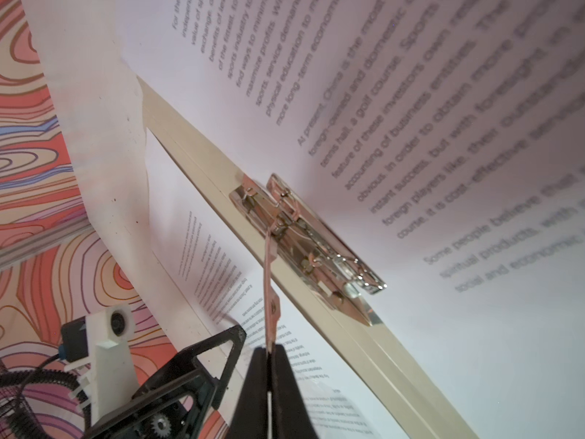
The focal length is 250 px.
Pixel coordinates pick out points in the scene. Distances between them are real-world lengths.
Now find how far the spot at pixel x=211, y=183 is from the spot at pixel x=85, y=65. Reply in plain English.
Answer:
I'd say 0.191 m.
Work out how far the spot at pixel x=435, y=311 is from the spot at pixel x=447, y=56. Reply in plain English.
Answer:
Close to 0.087 m.
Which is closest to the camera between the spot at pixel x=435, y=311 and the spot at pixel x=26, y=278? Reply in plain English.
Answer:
Going with the spot at pixel x=435, y=311.
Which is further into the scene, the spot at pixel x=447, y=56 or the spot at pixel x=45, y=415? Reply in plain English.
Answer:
The spot at pixel x=45, y=415 is deeper.
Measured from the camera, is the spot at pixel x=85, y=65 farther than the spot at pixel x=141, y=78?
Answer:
yep
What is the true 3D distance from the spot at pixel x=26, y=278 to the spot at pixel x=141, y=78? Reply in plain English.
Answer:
Looks like 0.725 m.
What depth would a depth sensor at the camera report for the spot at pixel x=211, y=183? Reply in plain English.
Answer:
0.169 m, roughly.
